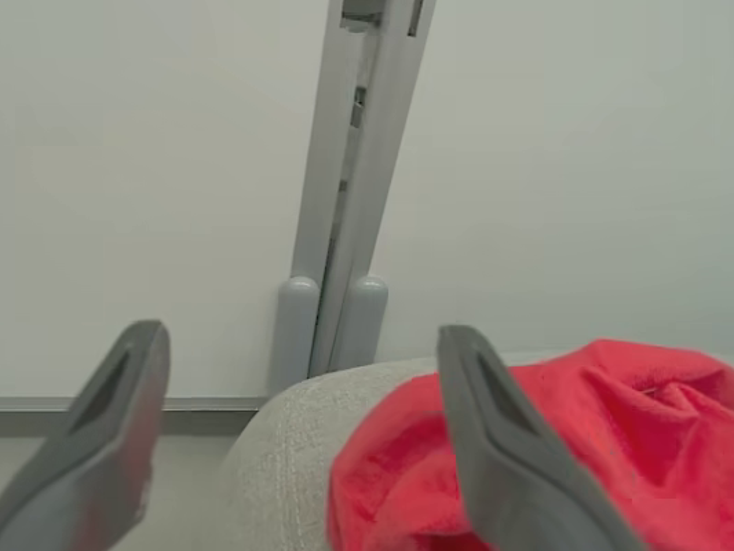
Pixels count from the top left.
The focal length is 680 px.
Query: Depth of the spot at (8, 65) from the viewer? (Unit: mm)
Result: Around 485 mm
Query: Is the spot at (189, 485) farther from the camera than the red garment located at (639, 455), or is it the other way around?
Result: The spot at (189, 485)
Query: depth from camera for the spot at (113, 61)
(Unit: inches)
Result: Around 19.9 in
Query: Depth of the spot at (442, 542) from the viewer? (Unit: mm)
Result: Around 233 mm
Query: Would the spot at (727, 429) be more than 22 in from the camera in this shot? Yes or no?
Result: No
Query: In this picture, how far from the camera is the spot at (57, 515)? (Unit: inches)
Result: Around 2.9 in
